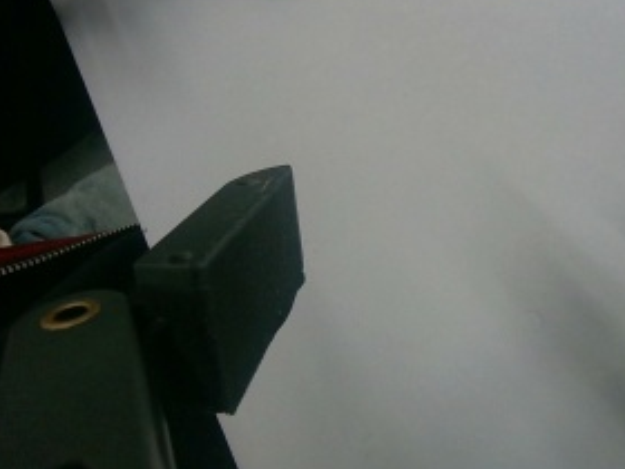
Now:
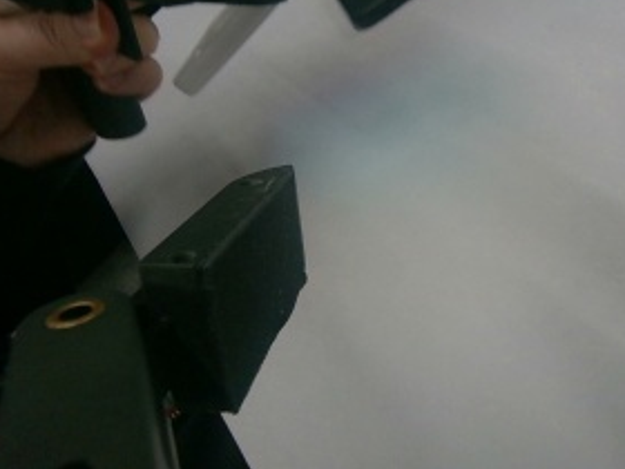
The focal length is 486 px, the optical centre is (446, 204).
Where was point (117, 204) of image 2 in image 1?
[77, 49]
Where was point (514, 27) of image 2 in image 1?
out of view
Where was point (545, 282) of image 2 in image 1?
[482, 145]
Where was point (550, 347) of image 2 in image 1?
[473, 200]
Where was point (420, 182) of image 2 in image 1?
[383, 50]
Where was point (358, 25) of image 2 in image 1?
out of view
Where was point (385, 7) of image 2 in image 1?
out of view
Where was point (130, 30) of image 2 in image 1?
moved
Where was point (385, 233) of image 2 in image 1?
[338, 92]
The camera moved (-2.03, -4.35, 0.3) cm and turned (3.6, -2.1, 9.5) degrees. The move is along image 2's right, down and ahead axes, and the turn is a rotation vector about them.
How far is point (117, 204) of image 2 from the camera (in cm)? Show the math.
Same point in image 1: (77, 49)
Lens distortion: small
With the camera's turn undone = (77, 49) rotated by (-3.6, 2.1, -9.5) degrees = (92, 144)
Shift in y = 144 − 204 = -60 px
Pixels from centre = 144 − 204 = -60 px
Depth = (focal length × move down − pixels from centre × move ahead) / shift = (486 × (-4.35) − (-60) × 0.3) / (-60) = (-2114.1 − (-18)) / (-60) = -2096.1 / (-60) = 34.9 cm
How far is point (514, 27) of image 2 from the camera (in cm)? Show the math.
Same point in image 1: out of view, so can't triangulate
Depth by eye ≈ 26.2 cm
